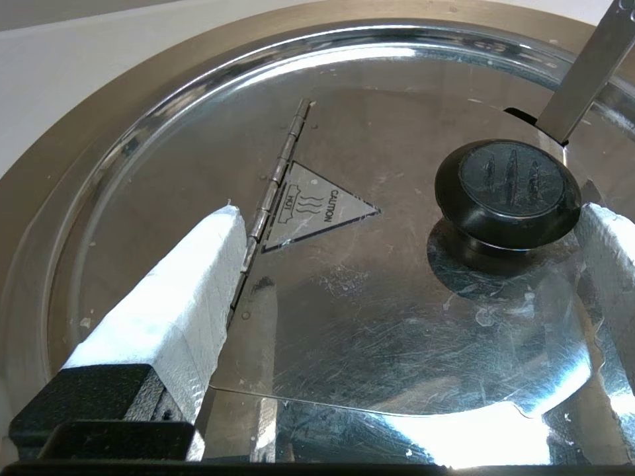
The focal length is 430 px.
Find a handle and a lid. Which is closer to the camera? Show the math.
Handle: pixel (591, 66), depth ≈ 16.3 cm
Lid: pixel (372, 331), depth ≈ 12.8 cm
Compare the depths: 12.8 < 16.3
Closer to the camera: lid
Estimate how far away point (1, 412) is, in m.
0.113
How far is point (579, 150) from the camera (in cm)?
17.1
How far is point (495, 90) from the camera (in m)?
0.191
